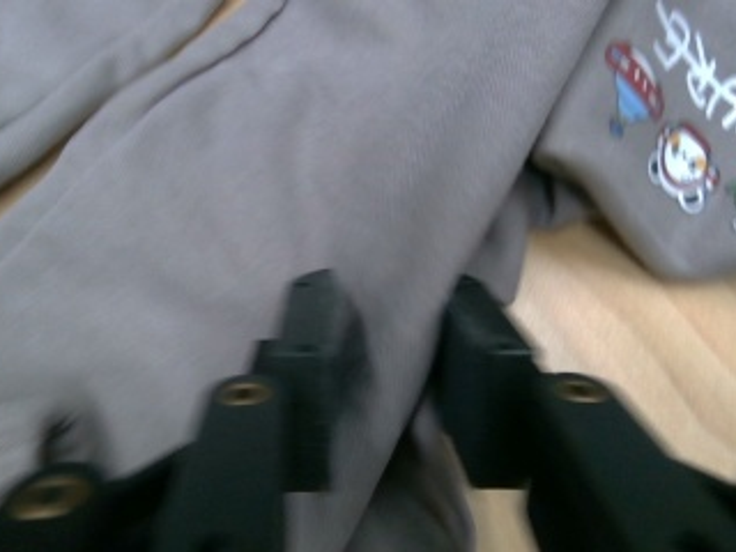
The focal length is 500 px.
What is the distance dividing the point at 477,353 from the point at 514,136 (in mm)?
54

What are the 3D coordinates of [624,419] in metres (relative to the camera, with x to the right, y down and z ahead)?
(0.030, 0.017, 0.061)

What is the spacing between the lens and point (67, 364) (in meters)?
0.117

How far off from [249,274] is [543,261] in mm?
72

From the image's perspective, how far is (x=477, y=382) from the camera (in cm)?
7.4

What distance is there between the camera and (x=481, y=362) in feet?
0.236

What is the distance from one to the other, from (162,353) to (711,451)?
0.452 ft

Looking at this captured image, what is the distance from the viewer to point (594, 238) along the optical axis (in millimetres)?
127

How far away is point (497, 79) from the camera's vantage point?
0.113 meters

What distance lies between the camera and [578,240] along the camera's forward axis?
12.6 centimetres

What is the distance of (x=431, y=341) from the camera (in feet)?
0.297

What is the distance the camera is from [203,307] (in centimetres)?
12.4

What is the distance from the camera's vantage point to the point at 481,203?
0.327 feet

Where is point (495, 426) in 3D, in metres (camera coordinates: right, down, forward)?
(0.018, 0.021, 0.072)

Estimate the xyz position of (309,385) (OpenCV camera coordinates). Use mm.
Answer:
(-8, 16, 71)
